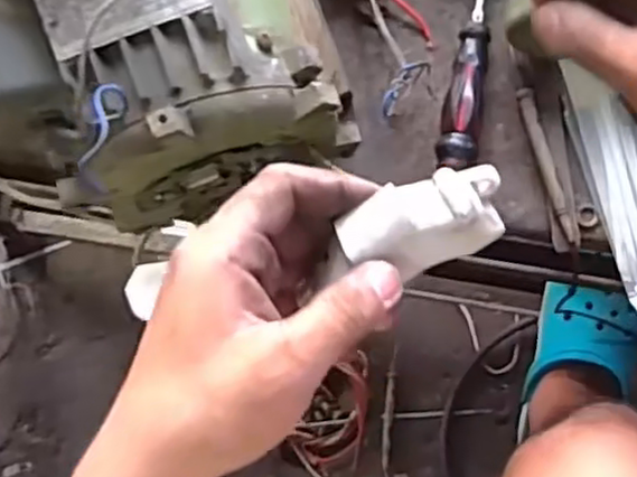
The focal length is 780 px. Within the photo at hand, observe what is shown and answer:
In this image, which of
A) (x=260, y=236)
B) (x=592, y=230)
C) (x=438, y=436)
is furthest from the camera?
(x=438, y=436)

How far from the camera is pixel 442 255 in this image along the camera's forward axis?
0.33m

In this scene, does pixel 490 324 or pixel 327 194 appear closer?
pixel 327 194

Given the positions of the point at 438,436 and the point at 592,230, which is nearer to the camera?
the point at 592,230

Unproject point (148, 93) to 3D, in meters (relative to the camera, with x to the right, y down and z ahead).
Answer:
(-0.078, -0.068, 0.406)

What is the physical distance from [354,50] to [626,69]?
10.73 inches

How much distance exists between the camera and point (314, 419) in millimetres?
901

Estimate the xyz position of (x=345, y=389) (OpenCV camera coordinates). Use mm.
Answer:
(34, 175, 901)

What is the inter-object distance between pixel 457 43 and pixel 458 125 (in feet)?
0.24

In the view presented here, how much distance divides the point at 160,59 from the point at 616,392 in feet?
1.76

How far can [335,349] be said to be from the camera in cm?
29.5

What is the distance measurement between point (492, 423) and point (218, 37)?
61.7cm

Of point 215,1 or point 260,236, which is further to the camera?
point 215,1

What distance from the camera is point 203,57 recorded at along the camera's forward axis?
1.333 ft

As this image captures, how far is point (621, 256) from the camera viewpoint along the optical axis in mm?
513

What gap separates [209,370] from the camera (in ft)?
0.95

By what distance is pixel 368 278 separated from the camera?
1.027 feet

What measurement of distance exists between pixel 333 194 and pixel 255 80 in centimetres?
11.3

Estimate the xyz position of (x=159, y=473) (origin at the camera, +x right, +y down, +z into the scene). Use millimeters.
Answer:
(-56, 86, 292)

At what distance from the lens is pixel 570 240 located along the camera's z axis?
0.52 m

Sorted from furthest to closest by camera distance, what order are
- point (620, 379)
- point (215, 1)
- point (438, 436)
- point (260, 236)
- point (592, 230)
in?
point (438, 436)
point (620, 379)
point (592, 230)
point (215, 1)
point (260, 236)

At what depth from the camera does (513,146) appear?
0.54 metres

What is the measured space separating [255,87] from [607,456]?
251 millimetres
